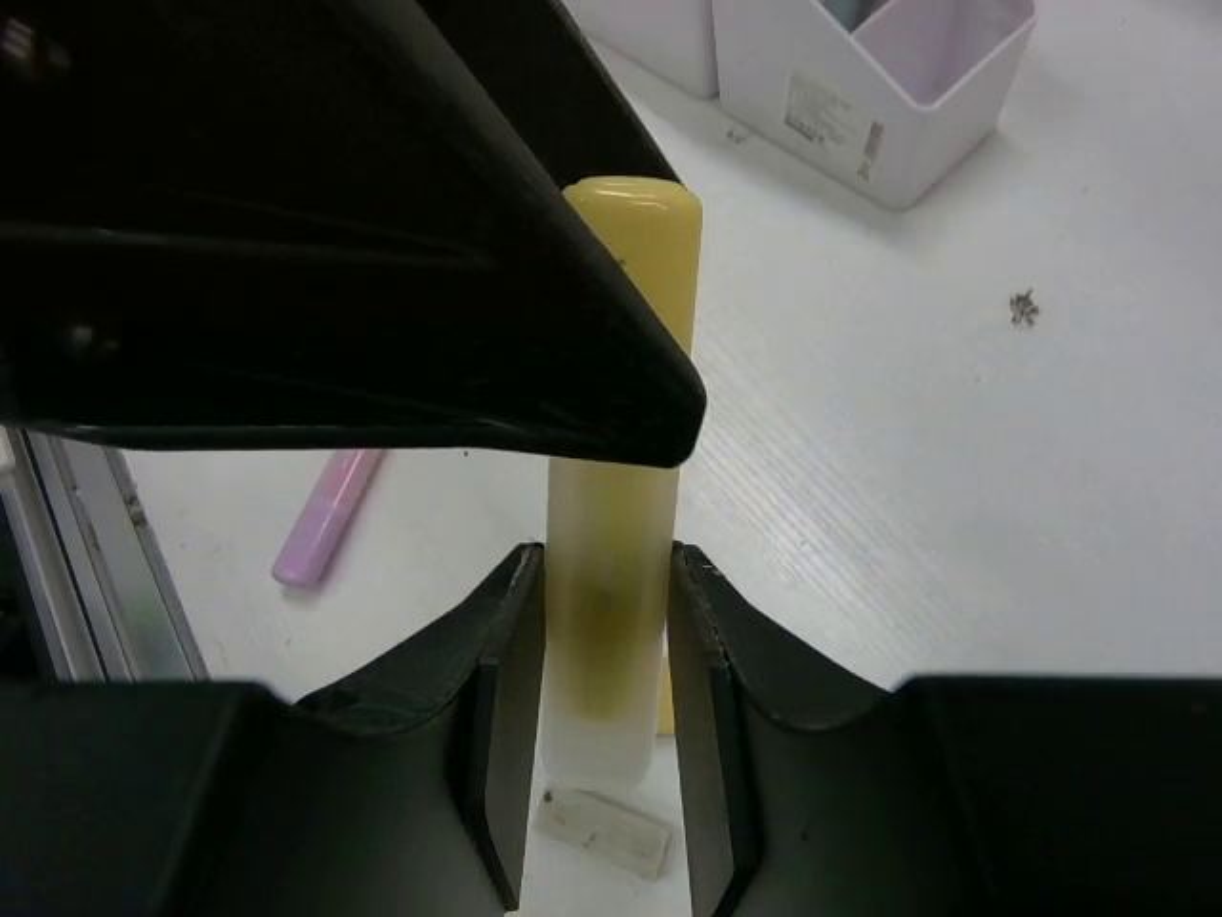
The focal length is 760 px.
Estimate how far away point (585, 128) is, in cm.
15.5
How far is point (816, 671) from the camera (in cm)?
8.2
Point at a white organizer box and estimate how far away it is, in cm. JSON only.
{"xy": [884, 104], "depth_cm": 36.5}
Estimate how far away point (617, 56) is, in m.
0.51
